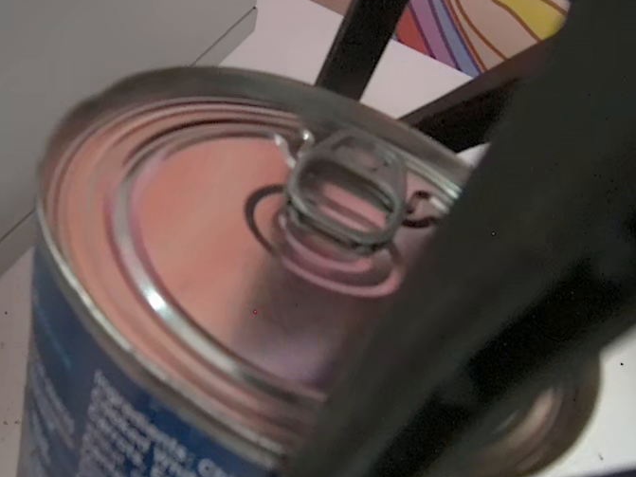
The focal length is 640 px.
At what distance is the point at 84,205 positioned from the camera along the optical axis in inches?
3.19

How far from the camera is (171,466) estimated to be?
0.069 meters

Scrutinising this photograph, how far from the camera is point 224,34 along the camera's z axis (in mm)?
511

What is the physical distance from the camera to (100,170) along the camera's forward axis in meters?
0.088

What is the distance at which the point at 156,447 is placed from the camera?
69 millimetres

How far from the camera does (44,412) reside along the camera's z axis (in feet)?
0.272

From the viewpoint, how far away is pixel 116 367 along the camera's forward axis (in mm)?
68

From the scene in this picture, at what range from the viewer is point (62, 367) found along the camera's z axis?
7.5 cm
